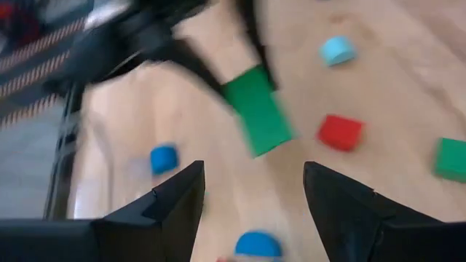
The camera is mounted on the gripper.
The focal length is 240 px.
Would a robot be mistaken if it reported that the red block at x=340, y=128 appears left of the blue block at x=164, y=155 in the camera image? Yes
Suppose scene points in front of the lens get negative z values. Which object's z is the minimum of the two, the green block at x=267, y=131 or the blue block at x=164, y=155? The blue block
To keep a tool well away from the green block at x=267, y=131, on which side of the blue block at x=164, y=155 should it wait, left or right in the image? Left
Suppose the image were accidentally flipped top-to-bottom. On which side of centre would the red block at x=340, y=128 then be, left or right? Right
